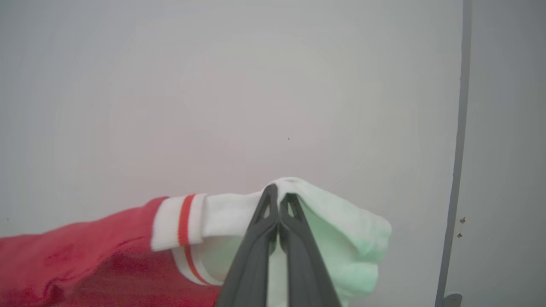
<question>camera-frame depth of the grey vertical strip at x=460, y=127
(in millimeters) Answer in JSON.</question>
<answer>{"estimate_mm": 343}</answer>
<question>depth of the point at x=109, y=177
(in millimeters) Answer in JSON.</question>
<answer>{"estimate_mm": 377}</answer>
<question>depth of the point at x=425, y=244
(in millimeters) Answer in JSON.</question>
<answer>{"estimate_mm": 357}</answer>
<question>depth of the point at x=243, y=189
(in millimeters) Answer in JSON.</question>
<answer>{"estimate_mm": 337}</answer>
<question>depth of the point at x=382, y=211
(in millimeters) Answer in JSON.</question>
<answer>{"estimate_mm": 338}</answer>
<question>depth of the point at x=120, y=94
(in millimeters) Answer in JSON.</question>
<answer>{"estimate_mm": 354}</answer>
